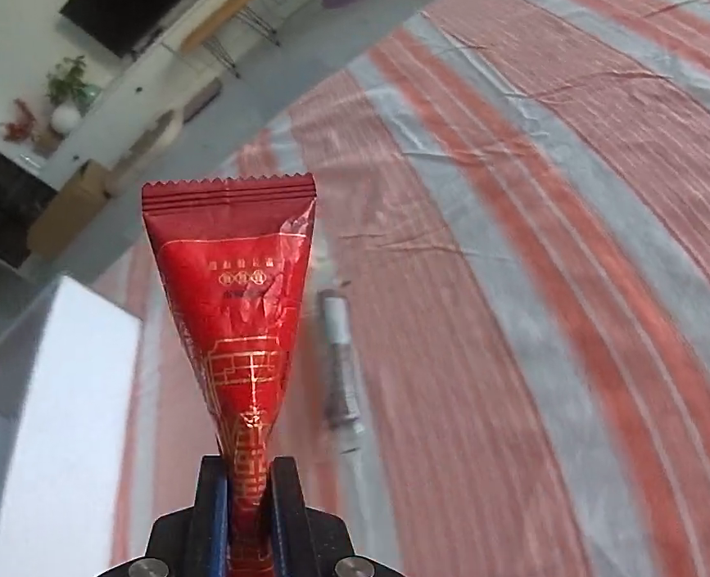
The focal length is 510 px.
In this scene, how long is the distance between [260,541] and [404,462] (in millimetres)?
151

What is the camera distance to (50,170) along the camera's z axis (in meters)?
2.74

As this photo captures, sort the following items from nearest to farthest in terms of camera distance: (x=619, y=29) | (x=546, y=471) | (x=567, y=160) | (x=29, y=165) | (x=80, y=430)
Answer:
(x=546, y=471) < (x=567, y=160) < (x=619, y=29) < (x=80, y=430) < (x=29, y=165)

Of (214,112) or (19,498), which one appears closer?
(19,498)

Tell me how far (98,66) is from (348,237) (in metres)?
2.97

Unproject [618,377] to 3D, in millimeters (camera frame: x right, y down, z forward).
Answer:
(118, 35, 198)

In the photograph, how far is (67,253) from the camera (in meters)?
2.75

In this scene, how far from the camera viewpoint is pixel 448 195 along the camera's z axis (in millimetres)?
318

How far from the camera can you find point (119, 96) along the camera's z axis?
2.55 metres

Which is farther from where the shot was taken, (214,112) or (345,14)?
(214,112)

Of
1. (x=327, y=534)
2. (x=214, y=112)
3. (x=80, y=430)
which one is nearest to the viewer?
(x=327, y=534)

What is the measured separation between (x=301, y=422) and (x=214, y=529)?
0.21 m

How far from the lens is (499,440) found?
0.21m

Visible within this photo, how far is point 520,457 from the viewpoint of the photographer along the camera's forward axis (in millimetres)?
204

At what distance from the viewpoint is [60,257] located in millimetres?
2807

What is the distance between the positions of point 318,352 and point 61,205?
2.90 m

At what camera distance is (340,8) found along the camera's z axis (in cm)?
210.1

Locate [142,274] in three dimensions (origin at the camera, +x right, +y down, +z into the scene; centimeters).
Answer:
(-23.3, -1.8, 52.3)

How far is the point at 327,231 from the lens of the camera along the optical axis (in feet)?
1.22

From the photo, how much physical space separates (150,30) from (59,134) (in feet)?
2.99

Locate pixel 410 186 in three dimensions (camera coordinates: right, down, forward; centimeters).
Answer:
(4.0, -7.0, 34.4)

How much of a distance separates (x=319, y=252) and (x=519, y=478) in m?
0.22
